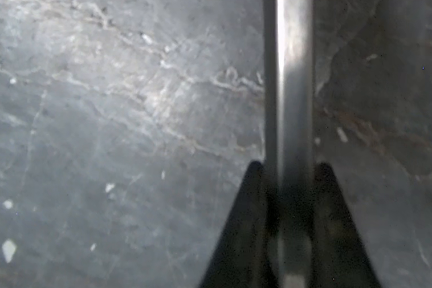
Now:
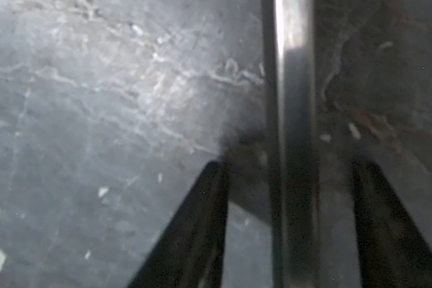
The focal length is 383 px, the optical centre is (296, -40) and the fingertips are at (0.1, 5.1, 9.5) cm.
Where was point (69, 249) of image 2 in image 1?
[75, 241]
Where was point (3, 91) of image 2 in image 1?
[21, 92]
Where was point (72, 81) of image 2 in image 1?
[85, 85]
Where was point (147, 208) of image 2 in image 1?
[150, 203]
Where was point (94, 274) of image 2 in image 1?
[98, 265]
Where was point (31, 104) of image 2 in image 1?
[46, 104]
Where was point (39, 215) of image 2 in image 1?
[49, 209]
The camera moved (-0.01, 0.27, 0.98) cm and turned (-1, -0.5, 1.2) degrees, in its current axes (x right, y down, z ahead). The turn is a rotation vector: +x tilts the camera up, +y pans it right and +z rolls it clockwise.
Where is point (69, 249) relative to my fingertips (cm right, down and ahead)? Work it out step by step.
In image 1: (75, 241)
Lens distortion: small
Corrected for the turn = (75, 241) rotated by (1, 0.5, -1.2) degrees = (88, 234)
Disparity in x = 88 - 69 = 19 px
Pixels from centre = 88 - 296 = -208 px
Depth = (focal length * move right - pixels from centre * move ahead) / disparity = (383 * (-0.01) - (-208) * 0.98) / 19 = (-3.83 - (-203.84)) / 19 = 200.01 / 19 = 10.5 cm
Right of the camera ~ -6.2 cm
Down from the camera ~ 7.4 cm
From the fingertips = (right, down, depth) - fingertips = (-6.2, 7.4, 10.5) - (0.1, 5.1, 9.5) = (-6.3, 2.3, 1.0) cm
Would the fingertips close on that exact spot? no
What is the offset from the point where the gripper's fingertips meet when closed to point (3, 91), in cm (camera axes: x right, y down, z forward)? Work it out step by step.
In image 1: (21, 92)
Lens distortion: small
Corrected for the turn = (21, 92) rotated by (1, 0.5, -1.2) degrees = (30, 89)
Disparity in x = 30 - 3 = 27 px
Pixels from centre = 30 - 296 = -266 px
Depth = (focal length * move right - pixels from centre * move ahead) / disparity = (383 * (-0.01) - (-266) * 0.98) / 27 = (-3.83 - (-260.68)) / 27 = 256.85 / 27 = 9.5 cm
Right of the camera ~ -7.3 cm
Down from the camera ~ 3.0 cm
From the fingertips = (right, down, depth) - fingertips = (-7.3, 3.0, 9.5) - (0.1, 5.1, 9.5) = (-7.4, -2.1, 0.0) cm
Would the fingertips close on that exact spot? no
